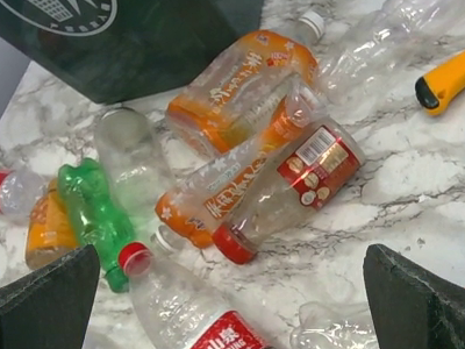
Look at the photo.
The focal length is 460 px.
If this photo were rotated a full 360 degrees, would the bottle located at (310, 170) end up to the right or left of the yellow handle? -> left
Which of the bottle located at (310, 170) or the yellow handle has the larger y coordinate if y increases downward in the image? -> the bottle
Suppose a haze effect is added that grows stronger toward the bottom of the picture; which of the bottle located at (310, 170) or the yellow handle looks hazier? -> the bottle
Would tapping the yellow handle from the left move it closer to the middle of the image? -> no
